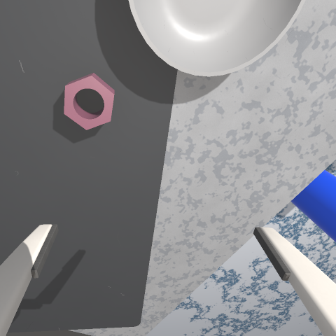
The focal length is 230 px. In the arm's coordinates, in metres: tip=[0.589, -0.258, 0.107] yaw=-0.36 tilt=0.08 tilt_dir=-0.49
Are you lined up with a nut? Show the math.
Nut: pixel (80, 113)
Where the gripper would land: (134, 129)
Offset right in the image: about -0.048 m
Offset up in the image: about 0.019 m
Image right, in the arm's axes = (cos(yaw), sin(yaw)) = (cos(-0.36), sin(-0.36)) = (0.936, -0.352)
Image up, in the arm's axes = (-sin(yaw), cos(yaw)) = (0.352, 0.936)
Move = offset right * image right + offset up * image up = -0.048 * (0.936, -0.352) + 0.019 * (0.352, 0.936) = (-0.038, 0.035) m
Goal = tip + move = (0.589, -0.258) + (-0.038, 0.035) = (0.551, -0.223) m
Distance to move = sqrt((-0.038)^2 + 0.035^2) = 0.052 m
Lined up (within 0.02 m)? 0.052 >= 0.02, so no
